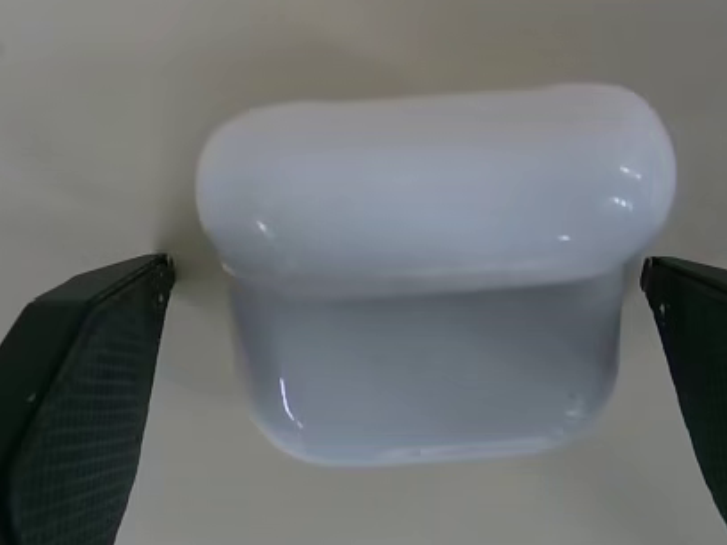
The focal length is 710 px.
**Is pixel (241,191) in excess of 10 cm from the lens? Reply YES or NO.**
NO

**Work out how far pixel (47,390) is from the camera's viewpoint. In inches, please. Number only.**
2.5

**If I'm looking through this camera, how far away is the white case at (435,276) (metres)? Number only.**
0.076

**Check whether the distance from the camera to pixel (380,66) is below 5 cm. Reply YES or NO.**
NO

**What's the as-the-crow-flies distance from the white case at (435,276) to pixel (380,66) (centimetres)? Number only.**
3.6

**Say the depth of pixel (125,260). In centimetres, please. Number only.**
9.6

